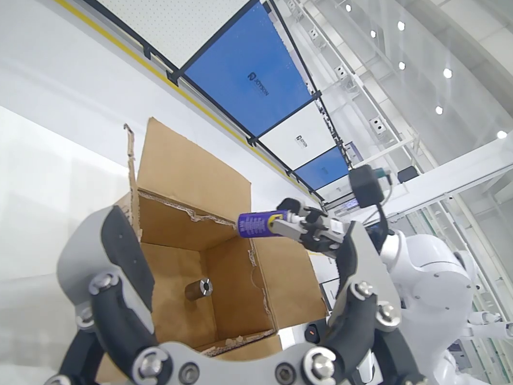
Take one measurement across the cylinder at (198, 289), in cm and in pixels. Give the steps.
Physical size ≈ 6.5 cm
Edges: (184, 295), (212, 284)
Size in the image = √((212 − 184)² + (295 − 284)²) = 30 px
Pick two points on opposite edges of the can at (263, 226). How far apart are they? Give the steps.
Physical size ≈ 4.3 cm
Edges: (263, 212), (264, 237)
Size in the image = √((264 − 263)² + (237 − 212)²) = 25 px
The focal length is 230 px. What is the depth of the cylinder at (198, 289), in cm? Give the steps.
Depth = focal length × physical size / size in the image = 230 × 6.5 / 30 = 49.8 cm
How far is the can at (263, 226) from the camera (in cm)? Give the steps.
Depth = focal length × physical size / size in the image = 230 × 4.3 / 25 = 39.6 cm
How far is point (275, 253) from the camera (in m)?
0.530
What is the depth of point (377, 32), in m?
5.219
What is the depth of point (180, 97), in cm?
231.8
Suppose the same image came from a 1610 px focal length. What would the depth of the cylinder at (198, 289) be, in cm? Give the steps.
Depth = focal length × physical size / size in the image = 1610 × 6.5 / 30 = 348.8 cm
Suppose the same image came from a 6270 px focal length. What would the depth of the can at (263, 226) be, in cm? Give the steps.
Depth = focal length × physical size / size in the image = 6270 × 4.3 / 25 = 1078.4 cm
